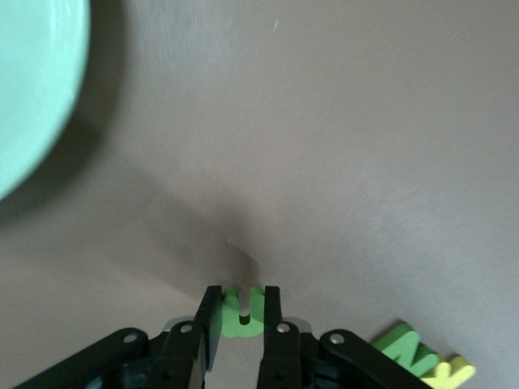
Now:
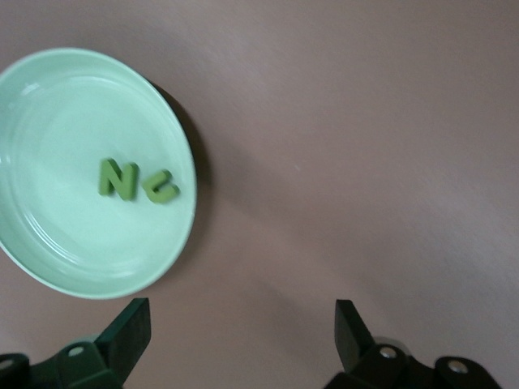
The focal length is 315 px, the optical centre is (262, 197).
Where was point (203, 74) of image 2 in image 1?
out of view
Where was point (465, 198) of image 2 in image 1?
[508, 97]
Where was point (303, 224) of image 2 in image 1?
[276, 123]
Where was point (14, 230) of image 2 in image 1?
out of view
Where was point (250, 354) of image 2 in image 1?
hidden
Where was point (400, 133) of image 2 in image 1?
out of view
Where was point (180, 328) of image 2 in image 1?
[54, 298]
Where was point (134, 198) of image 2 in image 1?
out of view
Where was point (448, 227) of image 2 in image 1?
[480, 140]
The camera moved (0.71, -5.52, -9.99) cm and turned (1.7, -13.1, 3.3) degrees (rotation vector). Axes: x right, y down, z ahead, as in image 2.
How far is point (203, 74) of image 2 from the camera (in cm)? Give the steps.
In image 1: out of view, so can't triangulate
Estimated depth: about 24.2 cm
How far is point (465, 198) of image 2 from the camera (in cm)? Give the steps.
In image 1: (508, 97)
Lens distortion: small
Corrected for the turn = (508, 97) rotated by (-1.7, 13.1, -3.3) degrees = (640, 64)
Shift in x = 640 - 465 = 175 px
Pixels from centre = 640 - 262 = 378 px
Depth = (focal length * move right - pixels from centre * move ahead) / shift = (315 * 0.71 - 378 * (-9.99)) / 175 = (223.65 - (-3776.22)) / 175 = 3999.87 / 175 = 22.9 cm
